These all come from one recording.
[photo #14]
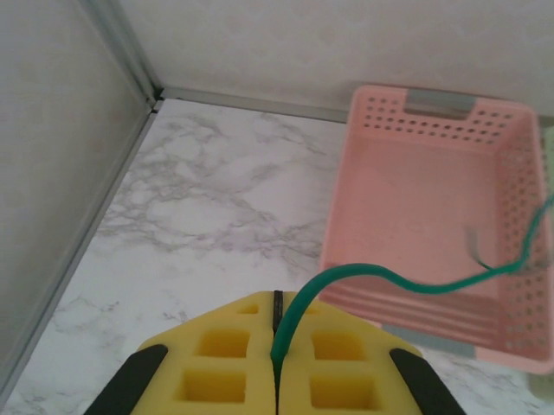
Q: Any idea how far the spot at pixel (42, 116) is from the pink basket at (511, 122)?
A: ~58.5 cm
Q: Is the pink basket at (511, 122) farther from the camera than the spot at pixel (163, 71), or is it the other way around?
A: It would be the spot at pixel (163, 71).
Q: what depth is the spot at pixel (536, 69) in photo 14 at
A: It's roughly 38.5 cm from the lens.
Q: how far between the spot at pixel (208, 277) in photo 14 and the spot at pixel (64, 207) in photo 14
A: That's roughly 24.9 cm.
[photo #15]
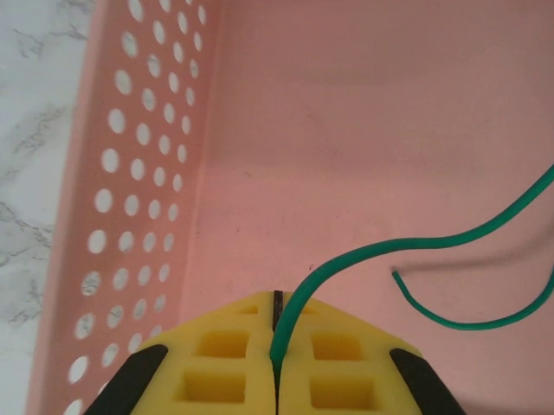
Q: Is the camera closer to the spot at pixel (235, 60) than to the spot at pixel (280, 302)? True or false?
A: False.
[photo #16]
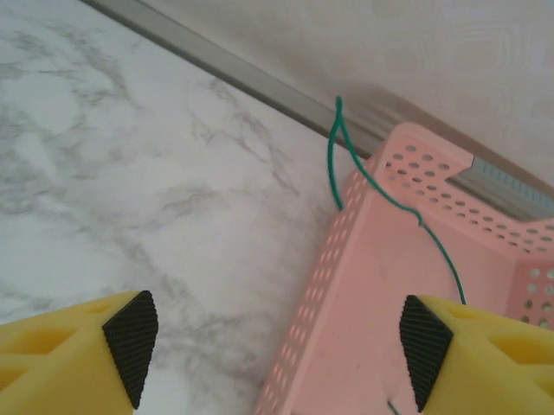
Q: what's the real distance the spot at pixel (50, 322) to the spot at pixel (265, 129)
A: Close to 24.6 cm.
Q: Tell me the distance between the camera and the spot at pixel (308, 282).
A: Approximately 27.3 cm.
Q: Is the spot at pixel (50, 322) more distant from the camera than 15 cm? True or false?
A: False.
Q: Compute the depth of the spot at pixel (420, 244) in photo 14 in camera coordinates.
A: Approximately 41.1 cm.
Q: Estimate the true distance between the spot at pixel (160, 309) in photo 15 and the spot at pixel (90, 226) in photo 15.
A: They're about 6.4 cm apart.
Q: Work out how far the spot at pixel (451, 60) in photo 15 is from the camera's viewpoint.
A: 16.7 cm or so.
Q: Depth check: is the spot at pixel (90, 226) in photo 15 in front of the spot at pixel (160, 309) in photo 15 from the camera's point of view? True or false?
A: True.
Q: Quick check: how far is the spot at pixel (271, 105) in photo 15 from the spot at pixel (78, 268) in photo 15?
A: Roughly 12.0 cm in a straight line.
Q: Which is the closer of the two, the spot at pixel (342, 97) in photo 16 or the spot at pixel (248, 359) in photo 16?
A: The spot at pixel (248, 359) in photo 16 is closer.
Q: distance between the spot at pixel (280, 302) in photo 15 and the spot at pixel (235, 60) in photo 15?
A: 15.0 cm
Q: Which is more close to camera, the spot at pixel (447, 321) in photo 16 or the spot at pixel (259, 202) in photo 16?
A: It looks like the spot at pixel (447, 321) in photo 16 is nearer.
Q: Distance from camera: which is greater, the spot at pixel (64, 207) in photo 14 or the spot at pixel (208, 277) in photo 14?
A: The spot at pixel (64, 207) in photo 14 is farther.
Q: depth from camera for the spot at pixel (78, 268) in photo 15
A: The depth is 11.3 cm.
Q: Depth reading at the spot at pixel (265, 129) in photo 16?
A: 29.7 cm.
